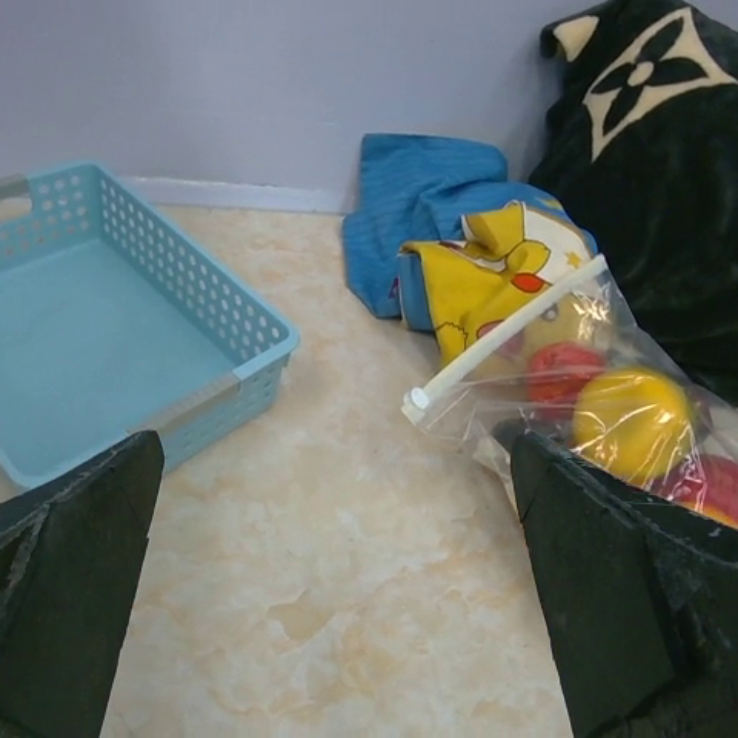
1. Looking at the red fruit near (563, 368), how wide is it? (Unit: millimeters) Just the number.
47
